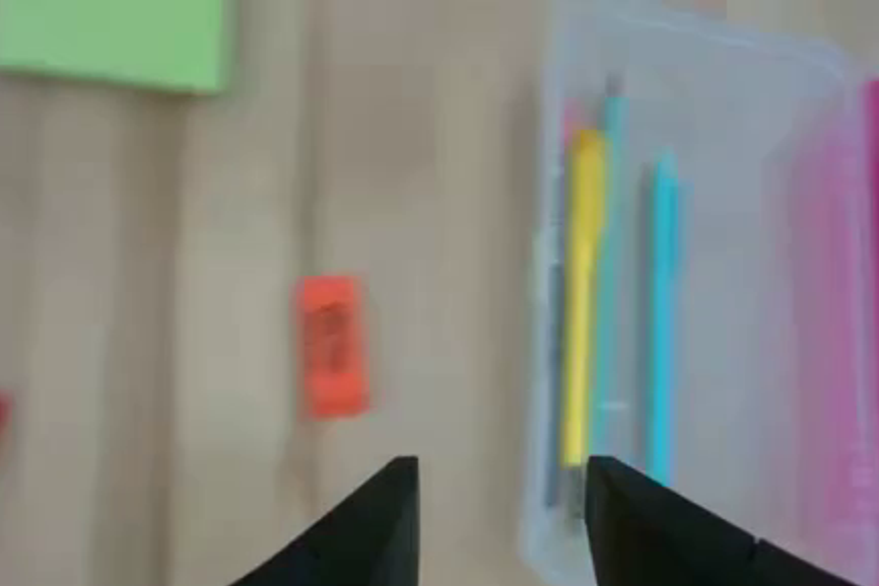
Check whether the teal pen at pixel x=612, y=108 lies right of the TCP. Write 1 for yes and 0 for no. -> 1
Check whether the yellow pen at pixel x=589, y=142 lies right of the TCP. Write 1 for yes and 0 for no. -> 1
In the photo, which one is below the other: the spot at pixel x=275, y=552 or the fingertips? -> the spot at pixel x=275, y=552
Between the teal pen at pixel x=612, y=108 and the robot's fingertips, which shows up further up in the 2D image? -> the teal pen at pixel x=612, y=108
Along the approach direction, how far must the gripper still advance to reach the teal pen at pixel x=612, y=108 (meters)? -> 0.203
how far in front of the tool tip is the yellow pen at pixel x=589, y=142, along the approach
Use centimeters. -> 18.4
